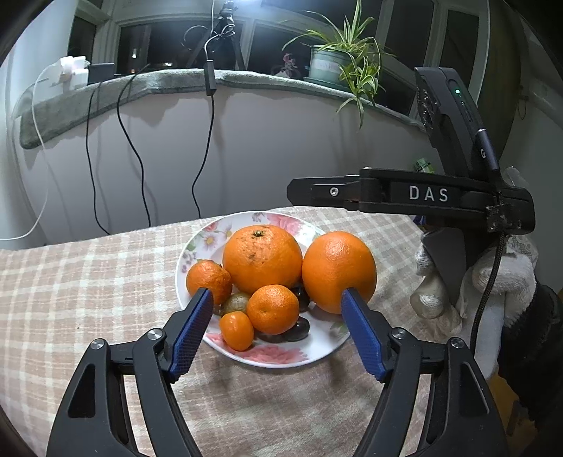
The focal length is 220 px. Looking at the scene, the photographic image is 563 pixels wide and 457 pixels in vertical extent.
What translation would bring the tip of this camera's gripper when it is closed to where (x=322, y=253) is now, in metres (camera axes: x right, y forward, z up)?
(0.036, 0.037, 0.019)

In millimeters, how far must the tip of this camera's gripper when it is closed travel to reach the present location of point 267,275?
39

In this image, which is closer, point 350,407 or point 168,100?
point 350,407

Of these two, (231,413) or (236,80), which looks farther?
(236,80)

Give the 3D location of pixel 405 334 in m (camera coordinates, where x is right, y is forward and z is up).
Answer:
(0.051, 0.068, -0.040)

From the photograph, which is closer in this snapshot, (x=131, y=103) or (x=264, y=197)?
(x=131, y=103)

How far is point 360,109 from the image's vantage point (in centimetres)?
31.7

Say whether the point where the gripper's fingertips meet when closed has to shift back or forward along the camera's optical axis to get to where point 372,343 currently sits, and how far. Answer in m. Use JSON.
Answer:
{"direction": "back", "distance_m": 0.062}

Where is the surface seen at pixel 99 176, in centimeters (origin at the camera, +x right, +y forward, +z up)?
(-35.0, 30.8, 11.3)

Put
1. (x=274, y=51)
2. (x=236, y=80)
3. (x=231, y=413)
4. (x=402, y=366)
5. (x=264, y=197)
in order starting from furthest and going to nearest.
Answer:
(x=274, y=51)
(x=264, y=197)
(x=236, y=80)
(x=231, y=413)
(x=402, y=366)

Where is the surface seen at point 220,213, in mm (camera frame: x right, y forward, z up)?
(-136, 503, 49)

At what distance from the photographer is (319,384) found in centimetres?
14.8

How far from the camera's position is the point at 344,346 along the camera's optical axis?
0.589ft

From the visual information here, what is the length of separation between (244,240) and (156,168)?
309 millimetres

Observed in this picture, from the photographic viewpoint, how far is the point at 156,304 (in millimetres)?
176

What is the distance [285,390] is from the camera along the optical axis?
0.464 feet

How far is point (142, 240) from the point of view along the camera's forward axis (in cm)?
23.0

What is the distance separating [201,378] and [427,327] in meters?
0.253

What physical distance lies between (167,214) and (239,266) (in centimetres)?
35.5

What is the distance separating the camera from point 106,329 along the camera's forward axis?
0.459ft

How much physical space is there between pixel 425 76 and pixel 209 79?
12.30 inches

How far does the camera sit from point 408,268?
0.281 m

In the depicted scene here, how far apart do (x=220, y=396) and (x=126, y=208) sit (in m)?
0.417

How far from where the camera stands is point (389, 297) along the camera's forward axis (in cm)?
23.3

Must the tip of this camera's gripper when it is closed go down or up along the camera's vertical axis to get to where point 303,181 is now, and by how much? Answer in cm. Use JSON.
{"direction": "up", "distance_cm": 6.8}

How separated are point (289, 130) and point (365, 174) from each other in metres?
0.399

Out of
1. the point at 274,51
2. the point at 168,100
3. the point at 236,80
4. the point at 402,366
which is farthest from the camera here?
the point at 274,51
